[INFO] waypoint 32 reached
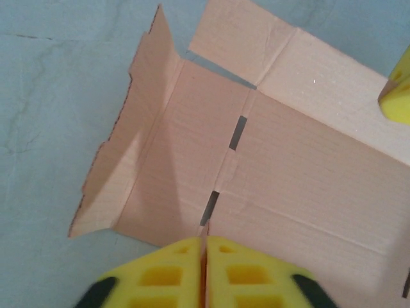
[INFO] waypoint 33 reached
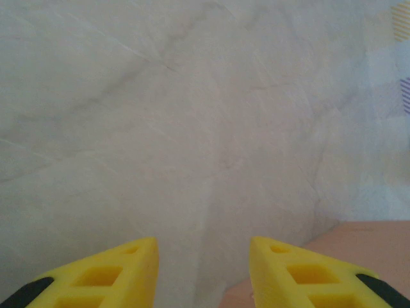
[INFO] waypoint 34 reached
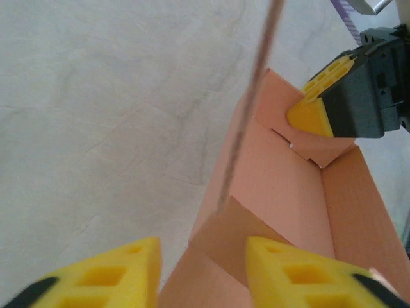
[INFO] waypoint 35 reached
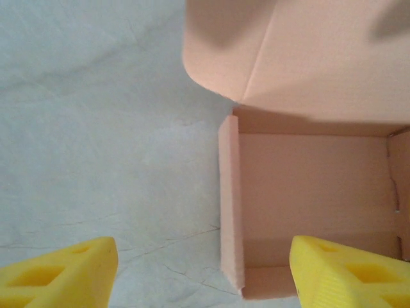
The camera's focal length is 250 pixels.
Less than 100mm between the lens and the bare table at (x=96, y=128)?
no
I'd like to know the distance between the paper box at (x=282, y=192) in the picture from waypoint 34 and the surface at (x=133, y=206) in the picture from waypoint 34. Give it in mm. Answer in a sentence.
Going straight from the paper box at (x=282, y=192) in the picture from waypoint 34 to the surface at (x=133, y=206) in the picture from waypoint 34 covers 125mm.
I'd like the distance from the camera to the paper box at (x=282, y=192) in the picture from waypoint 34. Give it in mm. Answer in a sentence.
The paper box at (x=282, y=192) in the picture from waypoint 34 appears at a camera distance of 164mm.
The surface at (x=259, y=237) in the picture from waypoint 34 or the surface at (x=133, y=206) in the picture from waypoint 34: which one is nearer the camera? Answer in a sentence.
The nearer to the camera, of the surface at (x=259, y=237) in the picture from waypoint 34 and the surface at (x=133, y=206) in the picture from waypoint 34, is the surface at (x=259, y=237) in the picture from waypoint 34.
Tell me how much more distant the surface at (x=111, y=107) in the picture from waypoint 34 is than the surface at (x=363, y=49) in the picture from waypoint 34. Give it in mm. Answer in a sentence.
The surface at (x=111, y=107) in the picture from waypoint 34 sits deeper in the scene than the surface at (x=363, y=49) in the picture from waypoint 34, by 46mm.
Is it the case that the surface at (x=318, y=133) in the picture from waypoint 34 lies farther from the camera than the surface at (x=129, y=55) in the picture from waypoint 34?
no
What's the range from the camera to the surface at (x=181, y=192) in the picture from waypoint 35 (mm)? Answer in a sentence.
The camera's distance to the surface at (x=181, y=192) in the picture from waypoint 35 comes out to 184mm.
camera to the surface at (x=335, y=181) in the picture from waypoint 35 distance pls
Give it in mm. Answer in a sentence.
The estimated depth of the surface at (x=335, y=181) in the picture from waypoint 35 from the camera is 201mm.
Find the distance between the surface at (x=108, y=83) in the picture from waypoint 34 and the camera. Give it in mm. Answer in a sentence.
In camera coordinates, the surface at (x=108, y=83) in the picture from waypoint 34 has a depth of 235mm.
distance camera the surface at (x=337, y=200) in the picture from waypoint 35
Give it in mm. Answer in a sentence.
In camera coordinates, the surface at (x=337, y=200) in the picture from waypoint 35 has a depth of 199mm.
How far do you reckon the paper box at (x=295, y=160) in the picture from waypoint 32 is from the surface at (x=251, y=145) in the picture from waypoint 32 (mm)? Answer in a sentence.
A straight line from the paper box at (x=295, y=160) in the picture from waypoint 32 to the surface at (x=251, y=145) in the picture from waypoint 32 would be 29mm long.
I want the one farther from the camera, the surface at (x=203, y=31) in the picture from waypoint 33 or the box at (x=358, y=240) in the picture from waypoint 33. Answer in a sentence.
Comparing the box at (x=358, y=240) in the picture from waypoint 33 and the surface at (x=203, y=31) in the picture from waypoint 33, the more distant object is the box at (x=358, y=240) in the picture from waypoint 33.
